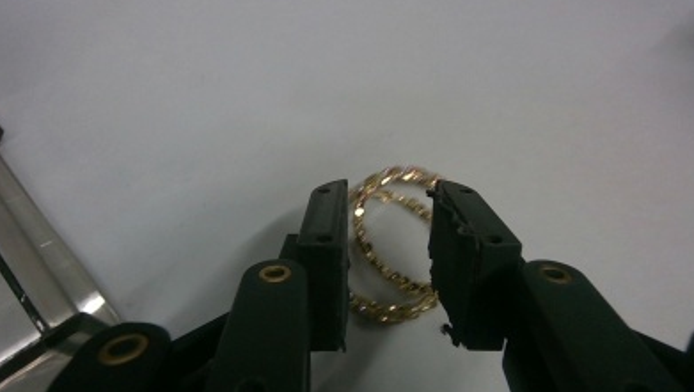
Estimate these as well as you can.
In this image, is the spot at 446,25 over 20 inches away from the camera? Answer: No.
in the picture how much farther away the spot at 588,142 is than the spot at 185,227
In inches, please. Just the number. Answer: 1.8
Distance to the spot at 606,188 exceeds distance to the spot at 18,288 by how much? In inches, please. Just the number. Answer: 1.9
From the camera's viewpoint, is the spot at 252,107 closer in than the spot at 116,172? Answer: No.
